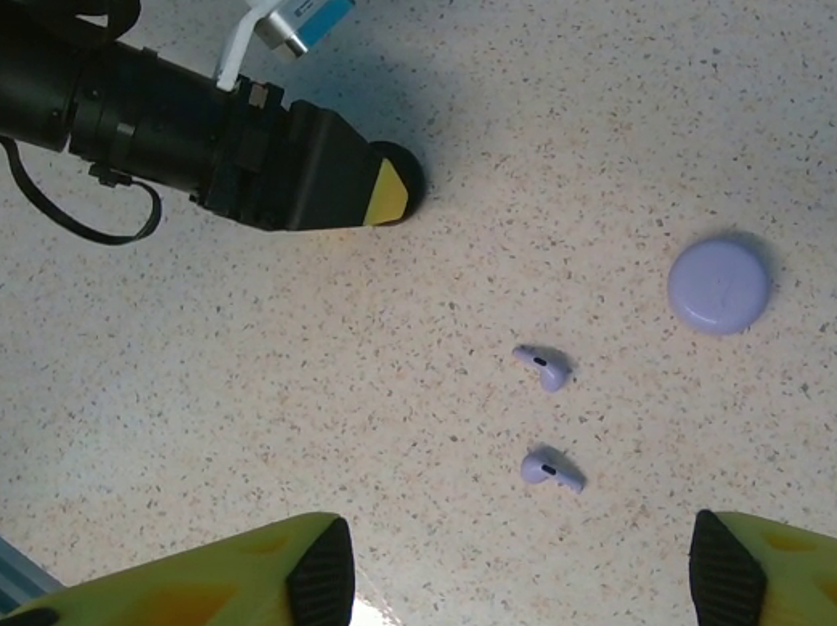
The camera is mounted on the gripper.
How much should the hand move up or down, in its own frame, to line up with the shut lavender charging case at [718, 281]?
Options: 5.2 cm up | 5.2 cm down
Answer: 5.2 cm down
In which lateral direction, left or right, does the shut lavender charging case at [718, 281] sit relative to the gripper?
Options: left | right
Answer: right
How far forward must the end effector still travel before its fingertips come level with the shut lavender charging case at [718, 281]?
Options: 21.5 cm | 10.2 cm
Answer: 21.5 cm
